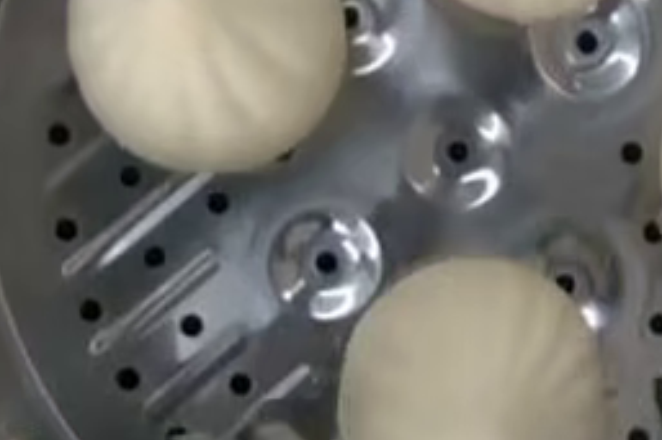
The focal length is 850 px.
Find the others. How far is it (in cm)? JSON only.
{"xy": [207, 24], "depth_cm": 20.8}
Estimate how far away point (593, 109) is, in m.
0.26
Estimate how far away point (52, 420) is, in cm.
24.2
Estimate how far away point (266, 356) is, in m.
0.25
